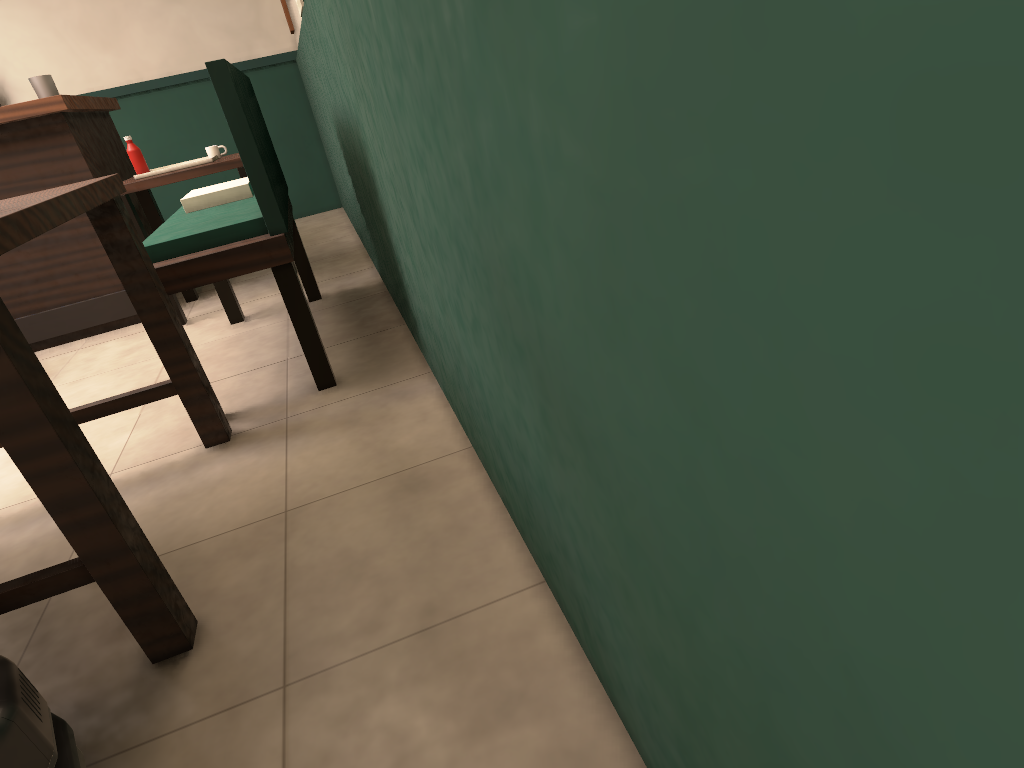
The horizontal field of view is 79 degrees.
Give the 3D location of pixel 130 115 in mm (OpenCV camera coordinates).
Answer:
(-2779, -1956, 4523)

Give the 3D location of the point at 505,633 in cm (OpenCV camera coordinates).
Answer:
(-1.1, 40.4, 100.6)

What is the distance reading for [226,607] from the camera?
1.188 m

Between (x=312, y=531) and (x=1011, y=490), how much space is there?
133.3 centimetres

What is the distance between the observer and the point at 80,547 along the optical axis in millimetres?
974

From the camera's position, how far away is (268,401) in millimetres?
2000

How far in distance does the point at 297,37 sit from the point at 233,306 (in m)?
2.590

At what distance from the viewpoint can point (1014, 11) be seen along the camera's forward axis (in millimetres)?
142

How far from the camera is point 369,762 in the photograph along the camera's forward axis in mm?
858

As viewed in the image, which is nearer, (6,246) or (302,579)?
(6,246)

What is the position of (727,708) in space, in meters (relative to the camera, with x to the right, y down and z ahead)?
(0.157, 0.236, 0.451)

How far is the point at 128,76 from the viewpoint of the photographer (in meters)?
4.468

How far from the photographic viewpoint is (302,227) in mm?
4737

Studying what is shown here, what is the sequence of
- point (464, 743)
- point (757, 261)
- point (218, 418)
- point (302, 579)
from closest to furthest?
point (757, 261) < point (464, 743) < point (302, 579) < point (218, 418)

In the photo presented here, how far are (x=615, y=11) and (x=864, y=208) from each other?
0.565 feet

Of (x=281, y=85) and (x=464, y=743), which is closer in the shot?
(x=464, y=743)

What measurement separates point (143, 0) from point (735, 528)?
554.2cm

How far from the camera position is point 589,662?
929mm

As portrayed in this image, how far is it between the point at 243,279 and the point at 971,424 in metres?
3.849

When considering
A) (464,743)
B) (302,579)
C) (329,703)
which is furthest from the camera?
(302,579)

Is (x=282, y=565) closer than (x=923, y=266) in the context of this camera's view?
No

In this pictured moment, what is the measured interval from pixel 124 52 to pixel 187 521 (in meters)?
4.439

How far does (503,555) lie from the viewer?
3.824ft
